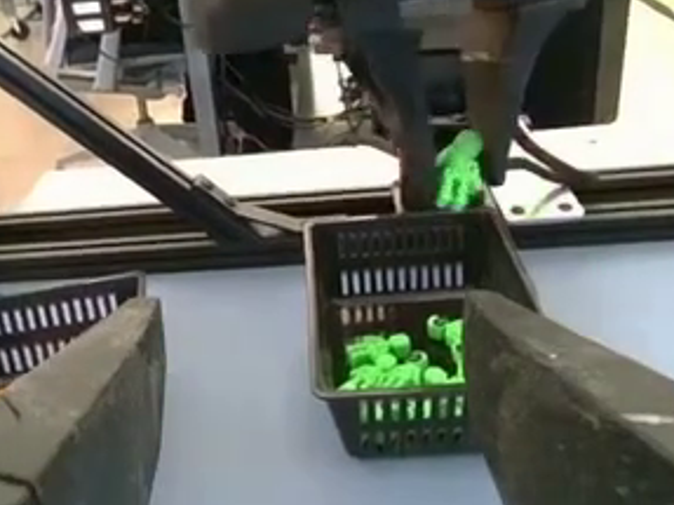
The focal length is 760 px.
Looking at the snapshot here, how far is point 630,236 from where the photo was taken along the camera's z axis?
51.3 cm

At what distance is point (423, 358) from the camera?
0.417 metres

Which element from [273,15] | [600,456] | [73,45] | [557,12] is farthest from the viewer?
[73,45]

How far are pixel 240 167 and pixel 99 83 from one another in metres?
1.675

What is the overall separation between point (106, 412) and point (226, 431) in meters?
0.329

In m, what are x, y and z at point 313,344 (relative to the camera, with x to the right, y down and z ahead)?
(-0.012, 0.042, 0.361)

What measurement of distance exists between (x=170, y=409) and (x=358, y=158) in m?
0.295

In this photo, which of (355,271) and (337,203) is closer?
(355,271)

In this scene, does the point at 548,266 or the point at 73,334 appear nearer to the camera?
the point at 73,334

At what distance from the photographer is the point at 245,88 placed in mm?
2143

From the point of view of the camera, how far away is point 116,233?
54.3cm

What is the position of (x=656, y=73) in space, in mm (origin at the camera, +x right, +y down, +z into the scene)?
(1214, -693, 3078)

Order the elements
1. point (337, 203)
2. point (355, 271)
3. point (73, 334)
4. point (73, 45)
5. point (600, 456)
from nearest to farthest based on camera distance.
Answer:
point (600, 456) < point (73, 334) < point (355, 271) < point (337, 203) < point (73, 45)

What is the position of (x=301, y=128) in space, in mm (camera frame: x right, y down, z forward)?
(-115, -387, 2360)

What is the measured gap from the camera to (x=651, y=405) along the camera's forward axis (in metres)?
0.077

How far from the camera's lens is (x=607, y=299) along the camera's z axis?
1.535 ft

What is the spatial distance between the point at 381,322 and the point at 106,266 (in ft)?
0.651

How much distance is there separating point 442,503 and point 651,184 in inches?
11.97

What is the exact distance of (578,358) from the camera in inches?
3.42

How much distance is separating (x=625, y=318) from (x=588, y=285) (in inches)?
1.36

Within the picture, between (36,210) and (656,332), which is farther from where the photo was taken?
(36,210)

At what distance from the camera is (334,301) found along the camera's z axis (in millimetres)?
462

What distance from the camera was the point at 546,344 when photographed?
9.1 centimetres
